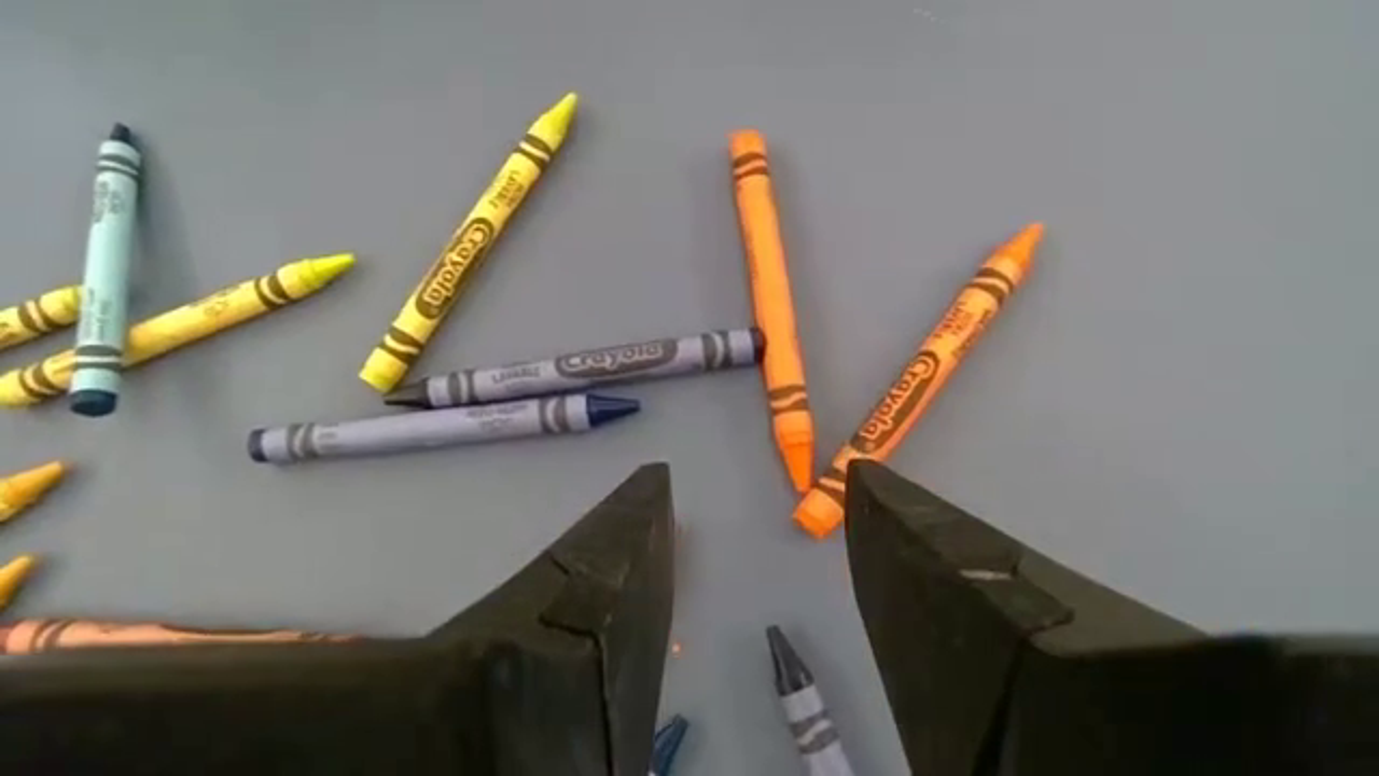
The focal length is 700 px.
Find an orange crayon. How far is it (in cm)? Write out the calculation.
Position in the image: (983, 294)
Opposite edges: (807, 528), (1038, 224)
Span in the image = √((1038 − 807)² + (528 − 224)²) = 382 px
Real span ≈ 9.1 cm
Depth = focal length × real span / span in the image = 700 × 9.1 / 382 = 16.7 cm
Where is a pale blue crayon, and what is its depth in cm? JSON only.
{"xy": [98, 365], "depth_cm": 16.0}
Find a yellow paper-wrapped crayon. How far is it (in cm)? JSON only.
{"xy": [46, 313], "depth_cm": 17.7}
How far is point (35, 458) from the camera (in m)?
0.172
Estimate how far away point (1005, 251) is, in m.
0.164
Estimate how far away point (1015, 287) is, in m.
0.164
